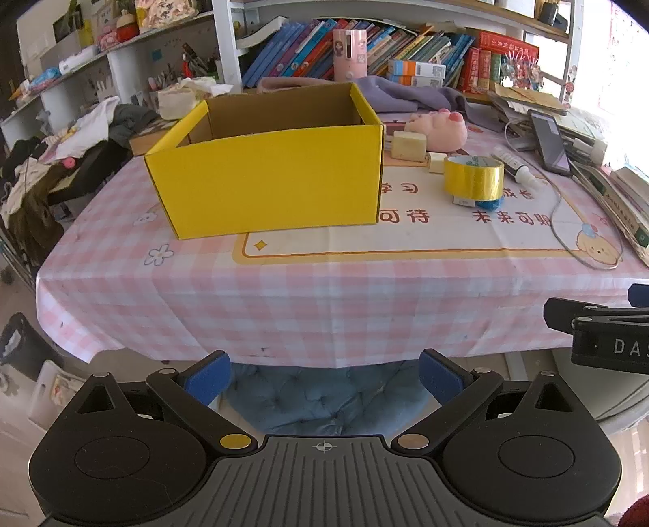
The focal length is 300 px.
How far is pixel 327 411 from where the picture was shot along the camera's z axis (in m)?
0.833

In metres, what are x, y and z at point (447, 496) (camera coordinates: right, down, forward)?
(0.022, 0.040, 0.042)

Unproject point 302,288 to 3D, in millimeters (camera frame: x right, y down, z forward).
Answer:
(-23, 9, 294)

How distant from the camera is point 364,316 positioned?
322 millimetres

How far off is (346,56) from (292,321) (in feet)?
2.074

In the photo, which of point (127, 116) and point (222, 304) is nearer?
point (222, 304)

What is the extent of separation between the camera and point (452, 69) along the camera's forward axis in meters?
0.635

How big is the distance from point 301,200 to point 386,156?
220 millimetres

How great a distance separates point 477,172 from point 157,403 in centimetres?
36.7

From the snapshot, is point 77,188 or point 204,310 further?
point 77,188

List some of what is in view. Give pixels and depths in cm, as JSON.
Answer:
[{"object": "table", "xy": [325, 284], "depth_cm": 29.0}]

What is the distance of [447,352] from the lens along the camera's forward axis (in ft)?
1.290

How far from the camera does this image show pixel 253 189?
0.949ft

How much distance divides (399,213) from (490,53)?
750mm

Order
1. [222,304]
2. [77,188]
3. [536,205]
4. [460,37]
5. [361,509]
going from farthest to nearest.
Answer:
[460,37], [77,188], [536,205], [222,304], [361,509]

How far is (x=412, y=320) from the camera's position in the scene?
0.326 meters

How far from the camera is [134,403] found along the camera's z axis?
80 millimetres

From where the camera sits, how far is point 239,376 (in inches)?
35.62
